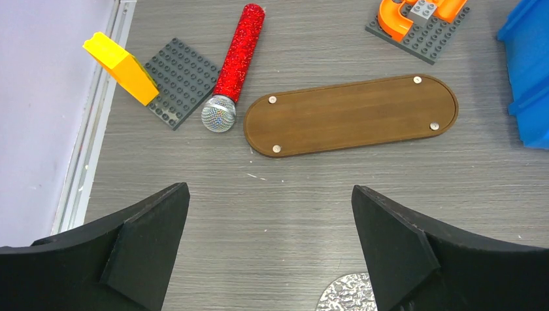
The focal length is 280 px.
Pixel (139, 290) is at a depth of 0.096 m.
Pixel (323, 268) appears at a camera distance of 0.367 m.
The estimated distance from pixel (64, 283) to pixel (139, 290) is 0.038 m.
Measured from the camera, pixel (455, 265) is 0.065 m away.
